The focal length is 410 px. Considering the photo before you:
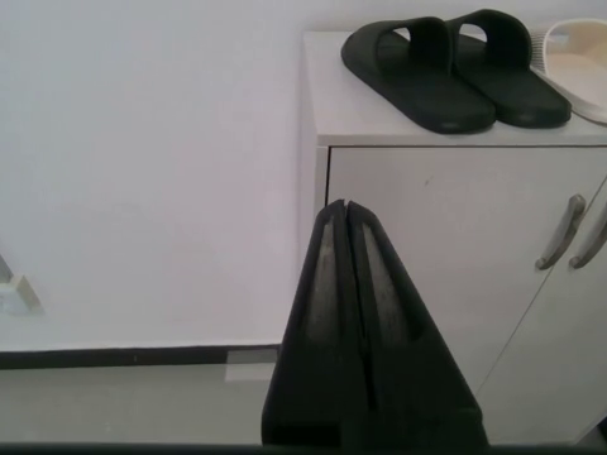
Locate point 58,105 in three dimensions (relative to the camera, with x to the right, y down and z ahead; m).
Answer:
(-0.363, -0.181, 0.612)

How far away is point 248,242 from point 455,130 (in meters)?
0.525

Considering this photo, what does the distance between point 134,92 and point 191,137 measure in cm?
10.1

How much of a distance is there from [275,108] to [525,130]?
14.92 inches

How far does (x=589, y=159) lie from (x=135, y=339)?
3.089ft

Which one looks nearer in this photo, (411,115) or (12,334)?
(411,115)

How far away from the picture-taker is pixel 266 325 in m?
0.963

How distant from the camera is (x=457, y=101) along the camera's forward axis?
0.352 meters

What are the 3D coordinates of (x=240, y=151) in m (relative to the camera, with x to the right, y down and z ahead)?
(-0.103, -0.124, 0.673)

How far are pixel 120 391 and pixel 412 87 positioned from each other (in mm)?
958

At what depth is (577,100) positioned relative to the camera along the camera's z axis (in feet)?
1.237

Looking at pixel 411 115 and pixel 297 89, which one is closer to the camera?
pixel 411 115

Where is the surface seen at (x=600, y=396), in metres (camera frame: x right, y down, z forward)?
(0.507, 0.289, 0.684)

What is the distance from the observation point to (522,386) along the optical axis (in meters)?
0.643

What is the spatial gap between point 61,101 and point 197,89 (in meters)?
0.202

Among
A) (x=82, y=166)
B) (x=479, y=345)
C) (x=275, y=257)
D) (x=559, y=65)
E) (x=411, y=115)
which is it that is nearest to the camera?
(x=411, y=115)

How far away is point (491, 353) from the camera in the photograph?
56.8 centimetres

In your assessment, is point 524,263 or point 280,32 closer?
point 524,263

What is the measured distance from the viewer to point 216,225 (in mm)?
765

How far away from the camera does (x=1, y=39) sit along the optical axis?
558 mm

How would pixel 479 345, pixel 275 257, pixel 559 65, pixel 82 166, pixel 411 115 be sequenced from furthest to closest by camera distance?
pixel 275 257 → pixel 82 166 → pixel 479 345 → pixel 559 65 → pixel 411 115

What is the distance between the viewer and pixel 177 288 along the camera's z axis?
34.12 inches

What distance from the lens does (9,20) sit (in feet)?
1.786
